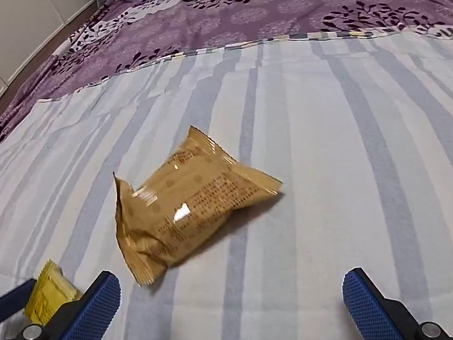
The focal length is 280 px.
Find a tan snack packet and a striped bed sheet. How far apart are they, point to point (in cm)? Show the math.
Tan snack packet: pixel (185, 201), depth ≈ 15.9 cm
Striped bed sheet: pixel (430, 164), depth ≈ 16.2 cm
Gap across the image ≈ 17.0 cm
Depth gap = 16.2 − 15.9 = 0.3 cm
Total distance = √(gap across the image² + depth gap²) = √(17.0² + 0.3²) = 17.0 cm
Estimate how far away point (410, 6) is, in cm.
47.3
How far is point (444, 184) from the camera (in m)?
0.149
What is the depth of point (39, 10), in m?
0.745
